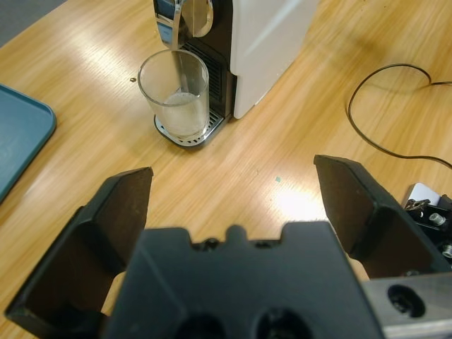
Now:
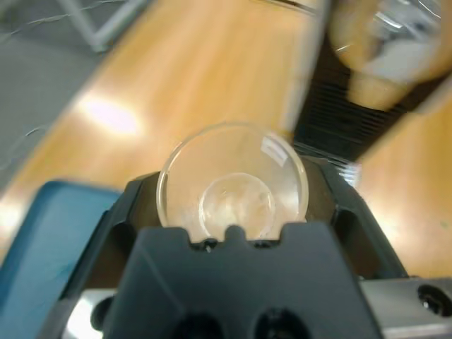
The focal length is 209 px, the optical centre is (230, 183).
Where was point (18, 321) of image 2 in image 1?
out of view
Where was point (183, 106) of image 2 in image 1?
[107, 46]
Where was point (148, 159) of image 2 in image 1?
[63, 82]
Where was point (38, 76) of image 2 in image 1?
[32, 10]
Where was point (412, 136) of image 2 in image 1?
[284, 111]
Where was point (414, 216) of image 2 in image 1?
[258, 169]
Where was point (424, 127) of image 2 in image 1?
[298, 107]
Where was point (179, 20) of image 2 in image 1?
out of view
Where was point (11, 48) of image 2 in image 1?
out of view
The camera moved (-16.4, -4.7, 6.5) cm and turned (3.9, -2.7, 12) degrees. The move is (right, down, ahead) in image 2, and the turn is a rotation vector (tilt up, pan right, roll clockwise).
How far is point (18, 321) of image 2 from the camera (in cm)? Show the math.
In image 1: out of view, so can't triangulate
Depth ≈ 21.8 cm
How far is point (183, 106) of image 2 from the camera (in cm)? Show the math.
In image 1: (107, 46)
Lens distortion: small
Without the rotation = (107, 46) rotated by (-3.9, 2.7, -12) degrees = (101, 94)
Disparity in x = 101 − 183 = -82 px
Pixels from centre = 101 − 230 = -129 px
Depth = (focal length × move right − pixels from centre × move ahead) / disparity = (209 × (-16.4) − (-129) × 6.5) / (-82) = (-3427.6 − (-838.5)) / (-82) = -2589.1 / (-82) = 31.6 cm
